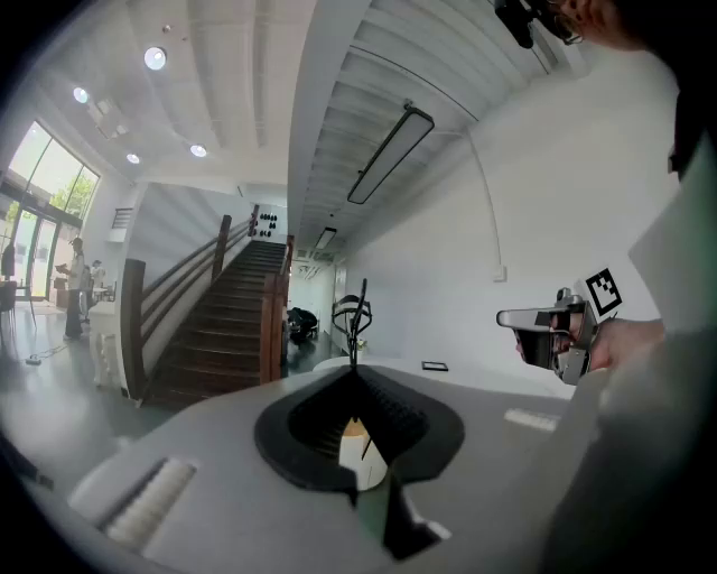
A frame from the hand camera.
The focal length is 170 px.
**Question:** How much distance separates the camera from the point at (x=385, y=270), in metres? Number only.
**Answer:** 2.198

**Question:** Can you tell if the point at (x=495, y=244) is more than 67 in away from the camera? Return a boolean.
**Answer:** false

